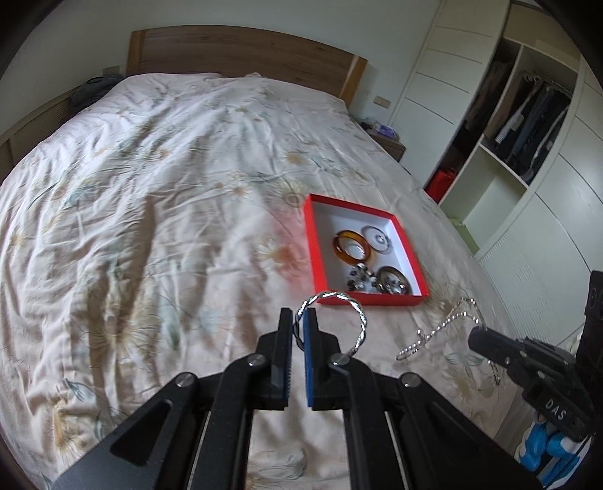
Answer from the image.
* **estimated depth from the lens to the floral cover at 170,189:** 37 centimeters
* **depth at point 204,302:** 28 centimeters
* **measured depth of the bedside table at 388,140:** 166 centimeters
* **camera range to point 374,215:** 47 centimeters
